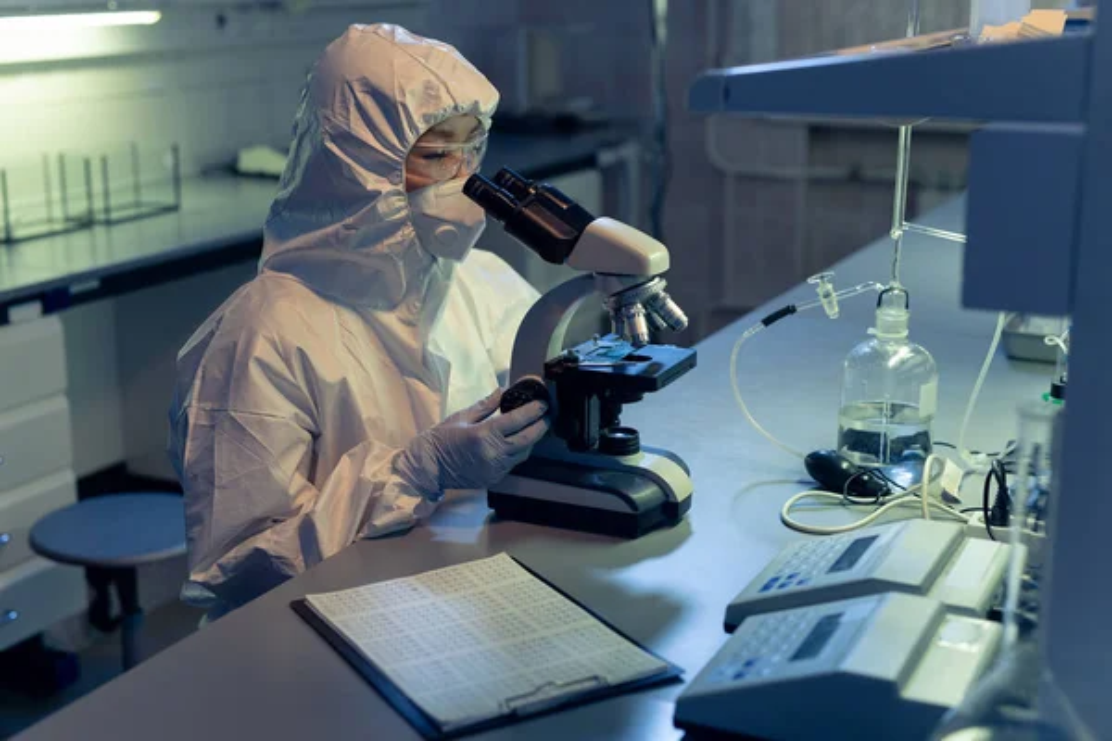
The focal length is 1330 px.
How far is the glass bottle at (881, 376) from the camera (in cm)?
174.0
